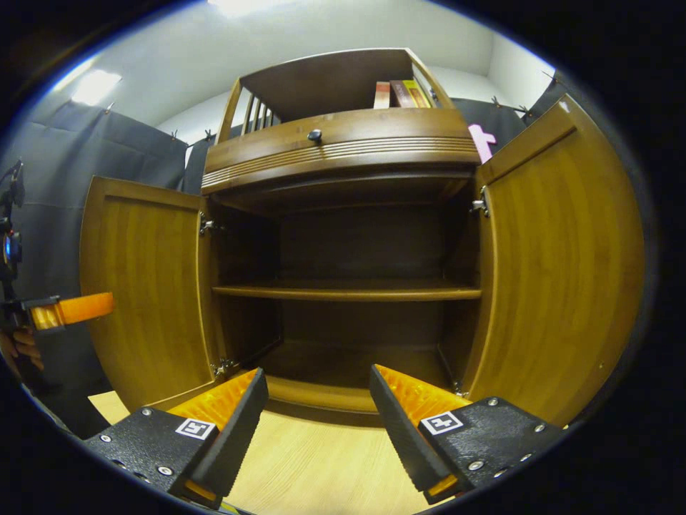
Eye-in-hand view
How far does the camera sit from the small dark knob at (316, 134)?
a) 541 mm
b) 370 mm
b) 370 mm
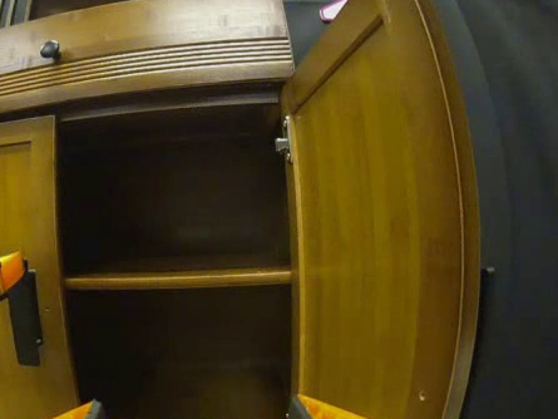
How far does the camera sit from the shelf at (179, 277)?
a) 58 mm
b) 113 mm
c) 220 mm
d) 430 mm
d) 430 mm
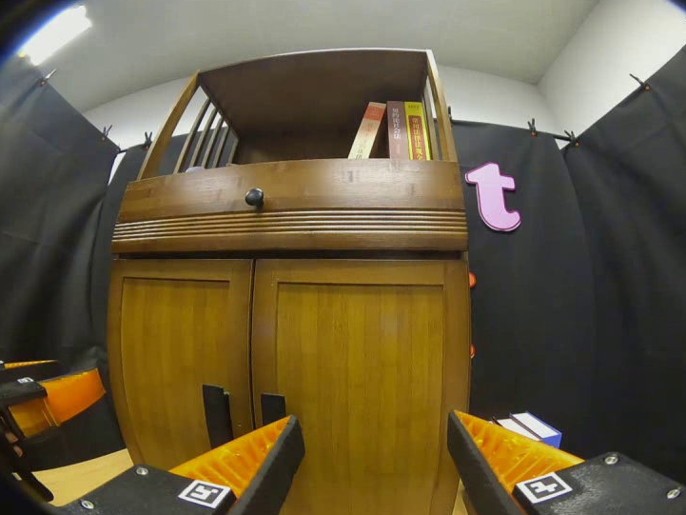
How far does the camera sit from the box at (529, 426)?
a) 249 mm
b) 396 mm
b) 396 mm
